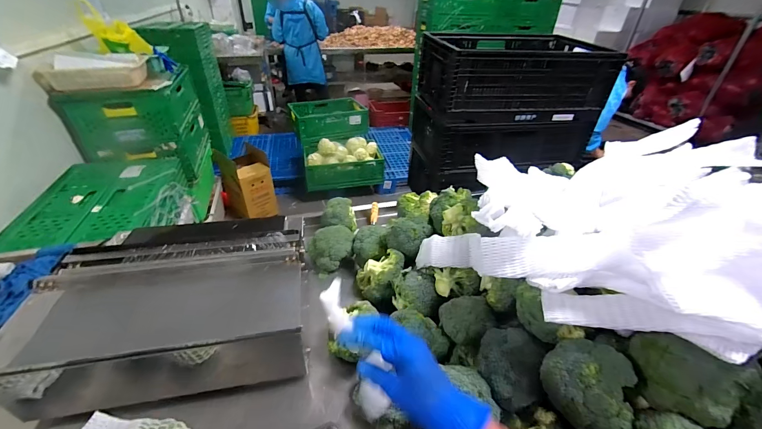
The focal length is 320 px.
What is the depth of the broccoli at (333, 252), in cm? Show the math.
Opposite edges: (330, 225), (330, 273)
True size ≈ 13.3 cm
Size in pixels = 273 - 225 = 48 px
Depth = focal length × true size / size in pixels = 320 × 13.3 / 48 = 88.7 cm
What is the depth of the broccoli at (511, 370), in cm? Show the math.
Opposite edges: (512, 327), (512, 412)
True size ≈ 14.5 cm
Size in pixels = 412 - 327 = 85 px
Depth = focal length × true size / size in pixels = 320 × 14.5 / 85 = 54.6 cm
